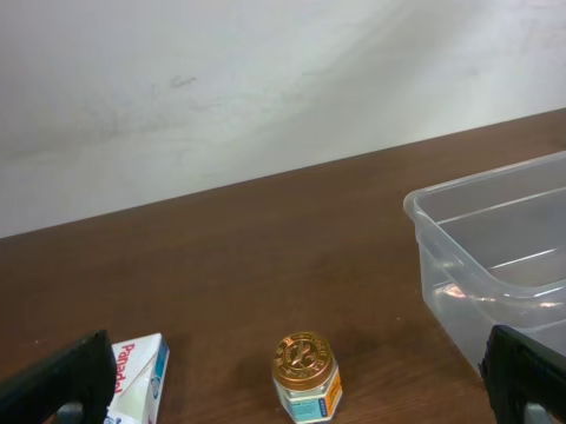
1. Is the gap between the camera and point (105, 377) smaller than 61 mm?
no
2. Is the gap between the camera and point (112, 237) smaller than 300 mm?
no
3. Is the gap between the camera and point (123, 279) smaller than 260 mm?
no
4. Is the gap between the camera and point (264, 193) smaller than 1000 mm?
yes
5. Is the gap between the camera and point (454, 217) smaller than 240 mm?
no
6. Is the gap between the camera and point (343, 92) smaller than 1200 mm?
yes
